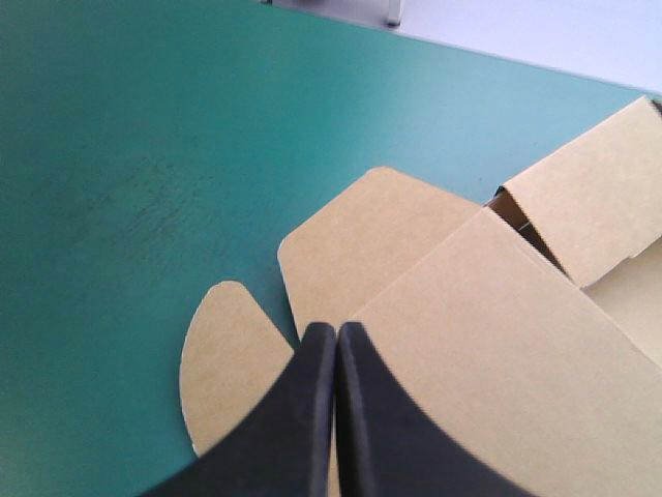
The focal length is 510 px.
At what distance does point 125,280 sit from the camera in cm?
46.4

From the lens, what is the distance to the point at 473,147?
0.57 metres

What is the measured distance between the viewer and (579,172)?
428 millimetres

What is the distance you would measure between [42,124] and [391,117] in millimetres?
396

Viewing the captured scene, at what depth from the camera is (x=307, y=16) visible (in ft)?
2.37

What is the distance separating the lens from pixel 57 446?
1.243ft

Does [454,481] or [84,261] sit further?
[84,261]

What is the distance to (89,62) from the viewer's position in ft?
2.13

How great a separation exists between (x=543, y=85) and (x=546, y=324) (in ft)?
1.38

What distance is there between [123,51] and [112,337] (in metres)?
0.40

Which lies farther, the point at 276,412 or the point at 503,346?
the point at 503,346

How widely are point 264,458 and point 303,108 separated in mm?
566

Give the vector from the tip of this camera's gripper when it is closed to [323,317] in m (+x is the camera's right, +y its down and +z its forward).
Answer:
(-0.006, 0.037, 0.257)

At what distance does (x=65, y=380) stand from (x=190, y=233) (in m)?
0.16

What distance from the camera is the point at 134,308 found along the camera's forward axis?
0.45m

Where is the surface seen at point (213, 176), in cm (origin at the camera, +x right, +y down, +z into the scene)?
(-12.3, -5.1, 54.1)

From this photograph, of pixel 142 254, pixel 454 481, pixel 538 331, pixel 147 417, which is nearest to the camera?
pixel 454 481

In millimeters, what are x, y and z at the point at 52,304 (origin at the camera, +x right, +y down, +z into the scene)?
(-241, 70, 447)

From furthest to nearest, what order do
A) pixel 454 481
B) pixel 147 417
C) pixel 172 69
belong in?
pixel 172 69 → pixel 147 417 → pixel 454 481

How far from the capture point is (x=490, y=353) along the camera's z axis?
31.4cm

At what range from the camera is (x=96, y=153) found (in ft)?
1.82

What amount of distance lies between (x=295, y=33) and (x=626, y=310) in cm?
51.4

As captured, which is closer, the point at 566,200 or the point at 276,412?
the point at 276,412

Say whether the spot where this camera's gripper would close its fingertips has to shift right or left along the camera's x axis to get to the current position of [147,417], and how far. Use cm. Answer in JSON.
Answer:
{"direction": "left", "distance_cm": 14.0}

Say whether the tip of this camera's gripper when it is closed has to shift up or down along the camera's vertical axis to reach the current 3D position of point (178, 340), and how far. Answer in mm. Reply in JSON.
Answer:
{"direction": "down", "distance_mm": 65}

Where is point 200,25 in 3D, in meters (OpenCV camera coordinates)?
(-0.176, -0.271, 0.702)

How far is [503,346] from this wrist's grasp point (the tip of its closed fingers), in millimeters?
223
